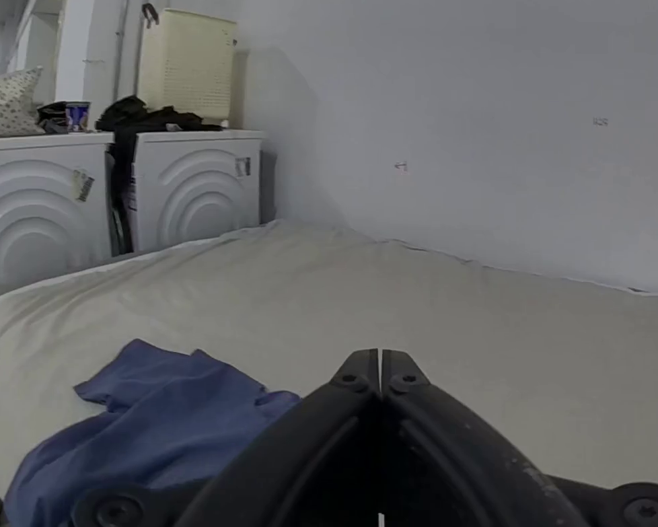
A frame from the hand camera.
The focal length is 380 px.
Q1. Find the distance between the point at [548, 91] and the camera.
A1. Approximately 88.7 centimetres.

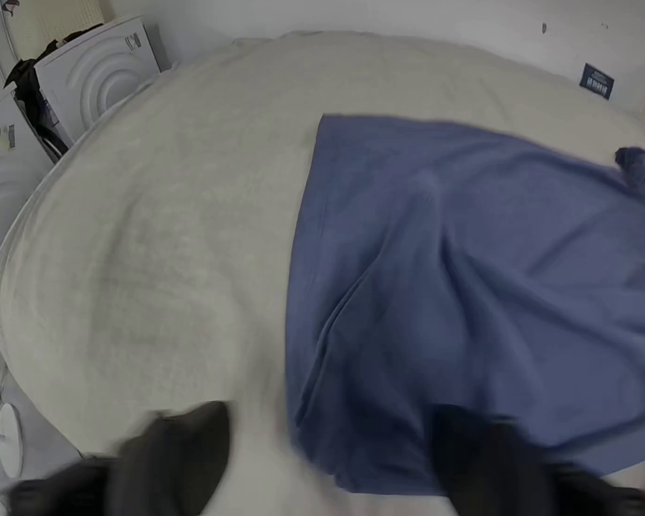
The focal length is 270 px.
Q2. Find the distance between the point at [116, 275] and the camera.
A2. Approximately 18.3 centimetres.

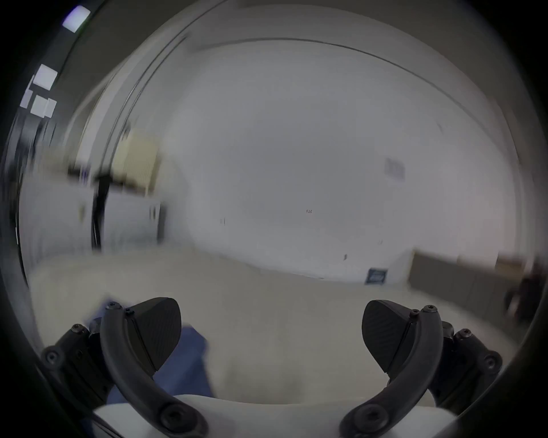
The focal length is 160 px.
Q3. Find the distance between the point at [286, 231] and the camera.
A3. Approximately 117.2 centimetres.

